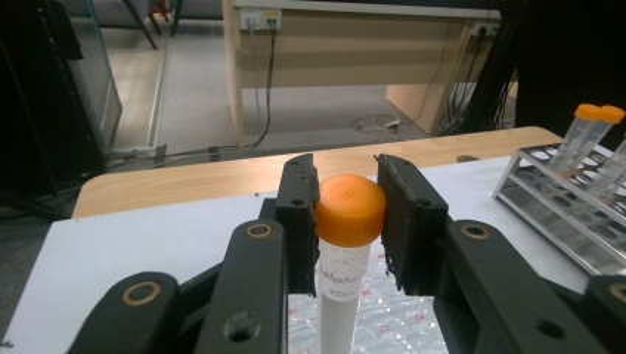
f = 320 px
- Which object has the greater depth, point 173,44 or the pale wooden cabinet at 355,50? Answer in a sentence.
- As for point 173,44 and the pale wooden cabinet at 355,50, the farther away is point 173,44.
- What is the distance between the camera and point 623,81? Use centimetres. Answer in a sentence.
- In this image, the depth of point 623,81 is roughly 101.4 cm.
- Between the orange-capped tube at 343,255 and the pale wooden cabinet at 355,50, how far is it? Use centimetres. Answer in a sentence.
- The real-world distance between the pale wooden cabinet at 355,50 and the orange-capped tube at 343,255 is approximately 157.6 cm.
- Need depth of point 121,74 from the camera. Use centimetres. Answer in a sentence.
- Judging by eye, point 121,74 is 239.4 cm from the camera.
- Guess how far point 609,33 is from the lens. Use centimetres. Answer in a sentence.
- The distance between the lens and point 609,33 is 103.4 cm.
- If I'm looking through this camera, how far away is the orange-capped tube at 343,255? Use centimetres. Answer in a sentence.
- Along the camera's viewing axis, the orange-capped tube at 343,255 is 9.7 cm out.
